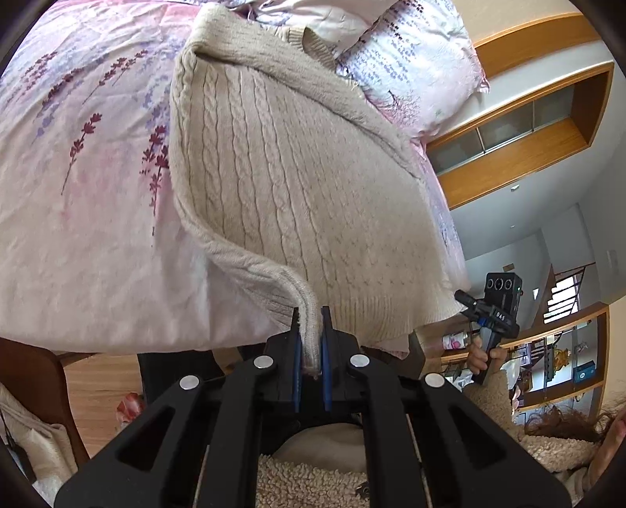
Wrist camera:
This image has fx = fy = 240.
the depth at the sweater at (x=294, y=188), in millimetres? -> approximately 175 millimetres
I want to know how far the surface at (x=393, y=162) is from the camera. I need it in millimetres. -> approximately 383 millimetres
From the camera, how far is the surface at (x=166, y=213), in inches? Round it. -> approximately 4 inches
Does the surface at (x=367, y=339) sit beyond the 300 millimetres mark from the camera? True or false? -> false
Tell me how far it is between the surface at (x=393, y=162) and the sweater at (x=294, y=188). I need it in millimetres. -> approximately 281 millimetres
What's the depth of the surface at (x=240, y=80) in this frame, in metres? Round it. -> approximately 0.17 metres
